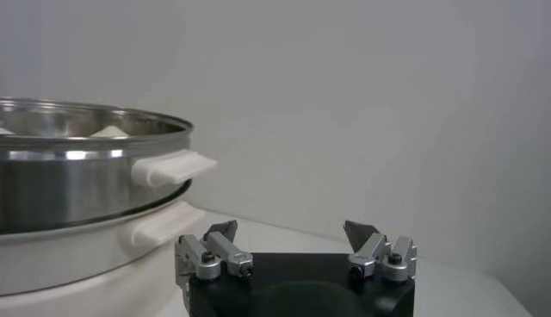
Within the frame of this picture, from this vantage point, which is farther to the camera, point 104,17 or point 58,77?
point 58,77

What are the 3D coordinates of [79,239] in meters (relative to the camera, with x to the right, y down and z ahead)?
(-0.167, 0.066, 0.234)

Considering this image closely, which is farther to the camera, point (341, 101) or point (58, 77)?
point (58, 77)

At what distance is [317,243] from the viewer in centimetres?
56.9

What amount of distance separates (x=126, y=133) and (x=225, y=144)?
20.9 centimetres

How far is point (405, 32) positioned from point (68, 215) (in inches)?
21.27

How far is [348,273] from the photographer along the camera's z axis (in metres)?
0.150

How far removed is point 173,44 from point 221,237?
1.782ft

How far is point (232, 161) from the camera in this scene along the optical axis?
60.8 cm

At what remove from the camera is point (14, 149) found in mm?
195

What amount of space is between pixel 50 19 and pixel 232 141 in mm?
523

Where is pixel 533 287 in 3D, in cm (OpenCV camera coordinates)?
(47.0, 23.5, 51.8)

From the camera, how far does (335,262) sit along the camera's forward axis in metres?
0.160

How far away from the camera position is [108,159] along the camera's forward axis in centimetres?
23.1

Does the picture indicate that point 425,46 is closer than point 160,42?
Yes

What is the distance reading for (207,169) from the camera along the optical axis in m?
0.300

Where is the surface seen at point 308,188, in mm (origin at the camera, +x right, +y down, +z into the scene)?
(62, 58, 581)

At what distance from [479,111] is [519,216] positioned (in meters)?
0.204

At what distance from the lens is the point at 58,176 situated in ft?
0.692

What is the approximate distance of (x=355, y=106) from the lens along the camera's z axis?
0.530 m

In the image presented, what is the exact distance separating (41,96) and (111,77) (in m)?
0.217

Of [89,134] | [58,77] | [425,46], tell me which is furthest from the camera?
[58,77]

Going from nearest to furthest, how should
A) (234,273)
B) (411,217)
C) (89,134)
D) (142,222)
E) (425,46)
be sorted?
(234,273), (142,222), (89,134), (425,46), (411,217)
